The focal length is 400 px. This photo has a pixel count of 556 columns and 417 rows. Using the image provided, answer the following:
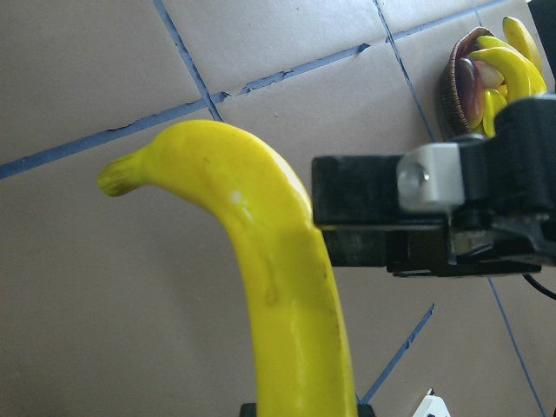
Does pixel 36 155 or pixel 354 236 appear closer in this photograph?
pixel 354 236

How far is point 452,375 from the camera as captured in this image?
609mm

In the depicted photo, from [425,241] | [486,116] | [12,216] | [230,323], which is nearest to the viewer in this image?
[425,241]

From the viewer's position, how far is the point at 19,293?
29.4 centimetres

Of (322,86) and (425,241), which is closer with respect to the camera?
(425,241)

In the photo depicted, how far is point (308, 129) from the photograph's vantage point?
51.1 centimetres

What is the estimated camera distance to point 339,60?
571 millimetres

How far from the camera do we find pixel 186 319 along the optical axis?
1.211 ft

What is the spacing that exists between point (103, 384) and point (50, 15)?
0.31 meters

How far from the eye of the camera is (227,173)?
0.14 m

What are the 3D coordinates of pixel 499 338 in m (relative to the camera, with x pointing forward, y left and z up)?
(0.718, -0.393, -0.227)

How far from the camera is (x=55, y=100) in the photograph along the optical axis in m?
0.33

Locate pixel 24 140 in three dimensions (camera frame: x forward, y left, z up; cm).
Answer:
(31.3, 19.7, 5.5)

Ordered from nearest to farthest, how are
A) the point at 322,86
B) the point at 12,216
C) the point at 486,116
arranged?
the point at 12,216
the point at 322,86
the point at 486,116

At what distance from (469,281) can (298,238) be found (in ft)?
2.14

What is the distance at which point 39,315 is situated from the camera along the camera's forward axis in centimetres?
30.0

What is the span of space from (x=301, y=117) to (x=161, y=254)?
0.822ft

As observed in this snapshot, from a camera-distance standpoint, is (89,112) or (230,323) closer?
(89,112)

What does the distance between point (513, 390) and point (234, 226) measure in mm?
797

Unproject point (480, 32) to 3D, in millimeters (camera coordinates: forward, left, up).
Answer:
(803, -403, 356)

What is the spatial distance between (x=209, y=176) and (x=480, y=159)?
85 mm

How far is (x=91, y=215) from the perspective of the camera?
1.096 feet

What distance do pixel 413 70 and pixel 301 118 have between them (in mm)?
303
